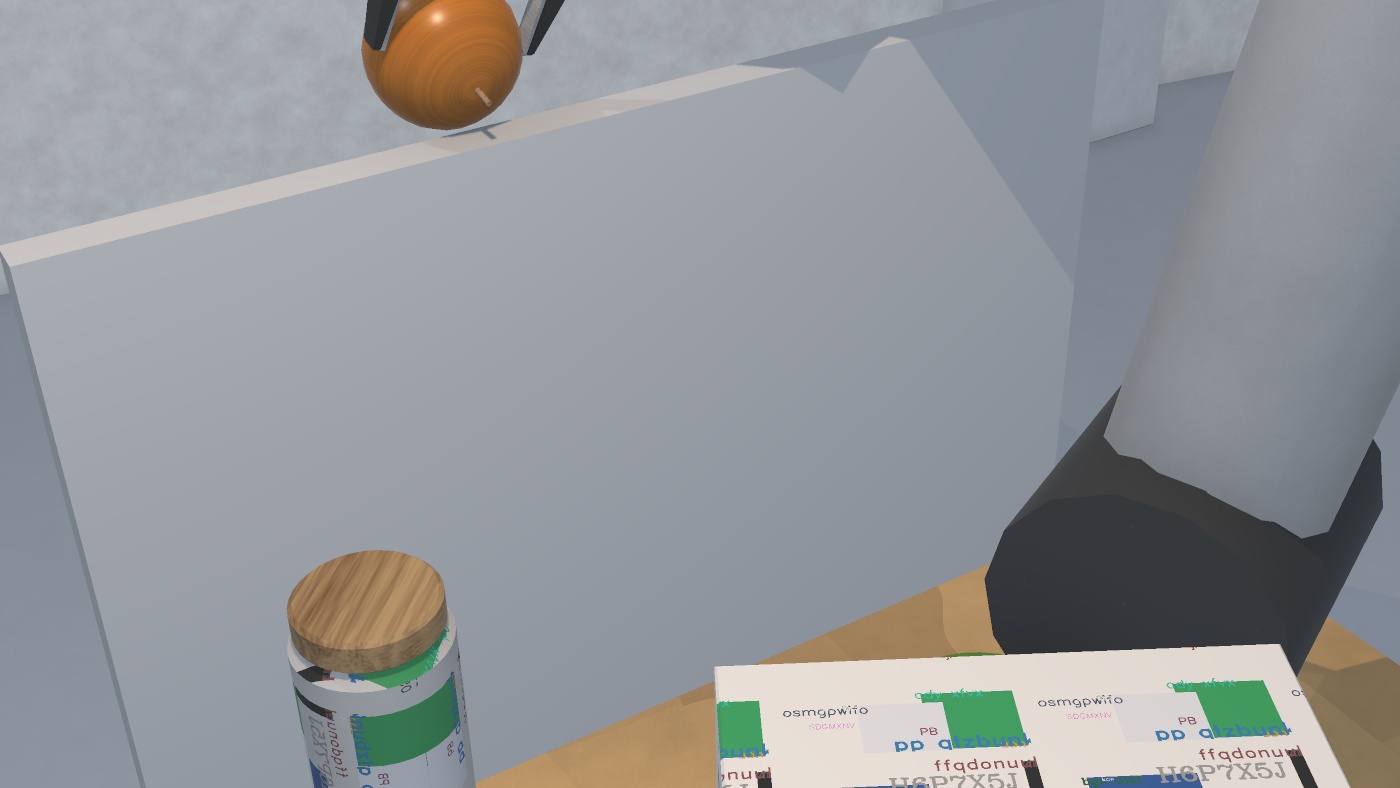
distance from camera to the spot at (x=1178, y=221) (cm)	317.6
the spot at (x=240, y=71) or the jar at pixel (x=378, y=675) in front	jar at pixel (x=378, y=675)
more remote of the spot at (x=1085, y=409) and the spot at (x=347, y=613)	spot at (x=1085, y=409)
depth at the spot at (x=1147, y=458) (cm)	58.5
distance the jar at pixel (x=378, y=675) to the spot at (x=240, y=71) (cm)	254.5
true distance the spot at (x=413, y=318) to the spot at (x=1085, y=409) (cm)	203.5
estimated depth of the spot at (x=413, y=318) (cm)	73.7
